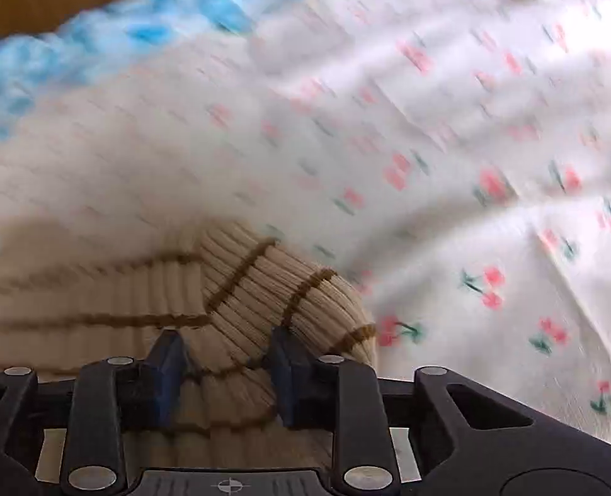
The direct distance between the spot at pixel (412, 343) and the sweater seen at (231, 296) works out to 63 millimetres.
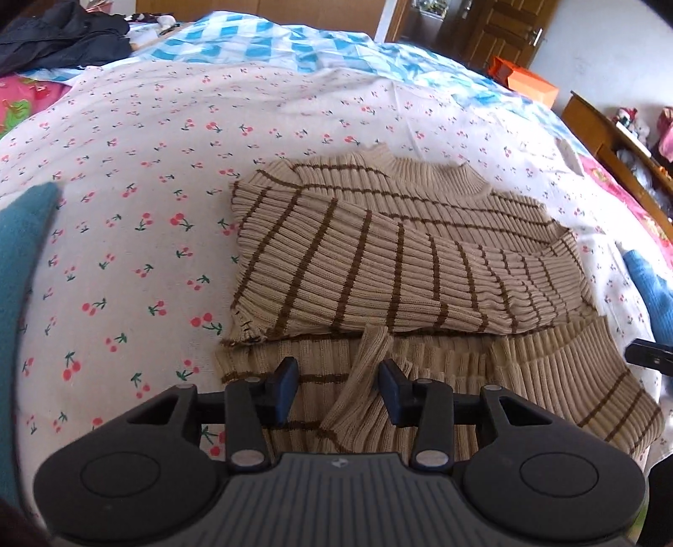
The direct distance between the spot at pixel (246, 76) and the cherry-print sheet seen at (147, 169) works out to 297 millimetres.
